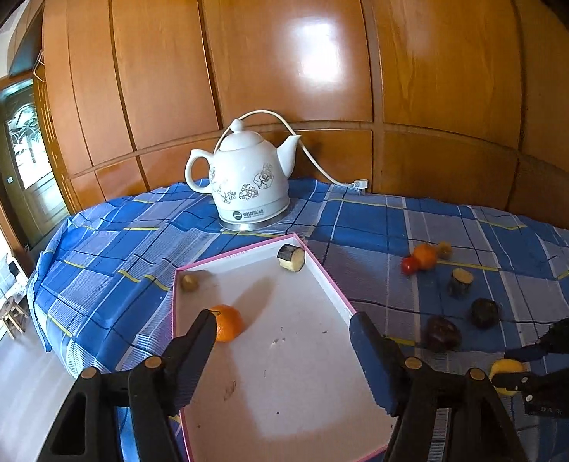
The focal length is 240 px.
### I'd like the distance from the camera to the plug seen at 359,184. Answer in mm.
515 millimeters

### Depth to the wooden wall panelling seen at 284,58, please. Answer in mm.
430 millimeters

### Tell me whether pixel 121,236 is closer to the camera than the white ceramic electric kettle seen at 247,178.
Nope

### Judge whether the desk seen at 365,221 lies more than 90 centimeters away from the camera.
Nope

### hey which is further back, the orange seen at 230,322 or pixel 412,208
Pixel 412,208

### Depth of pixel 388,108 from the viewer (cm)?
42.7 centimeters

